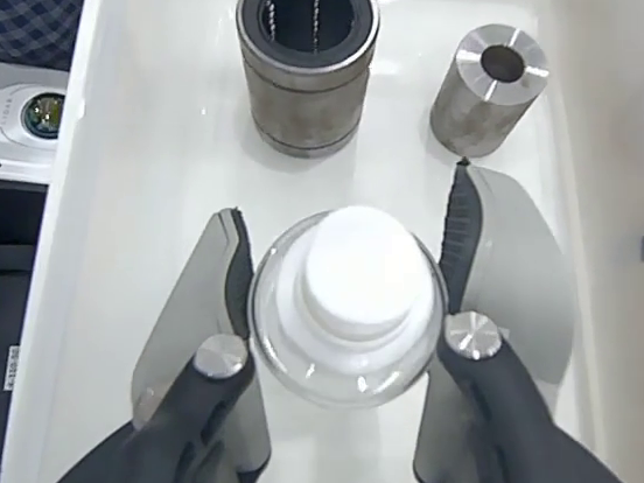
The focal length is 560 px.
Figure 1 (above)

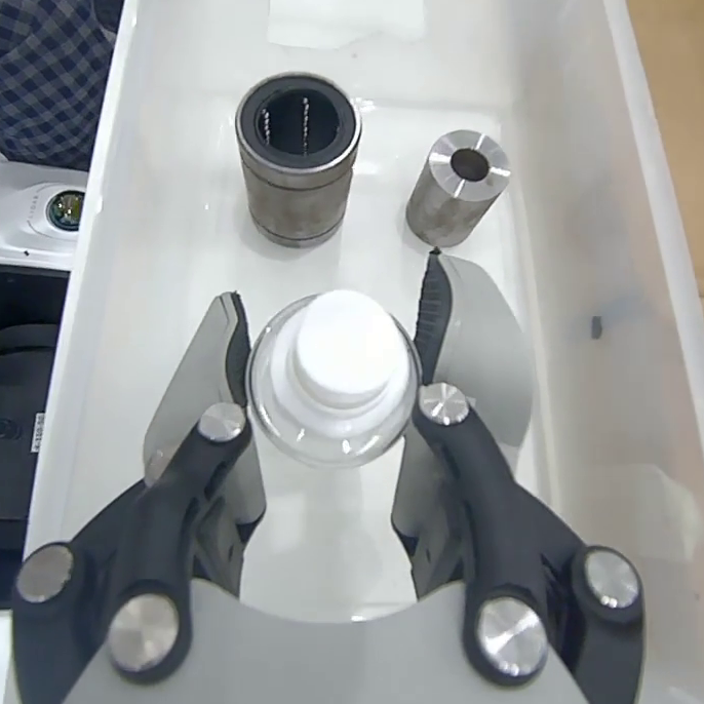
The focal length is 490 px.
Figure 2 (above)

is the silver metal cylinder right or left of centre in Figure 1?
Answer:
right
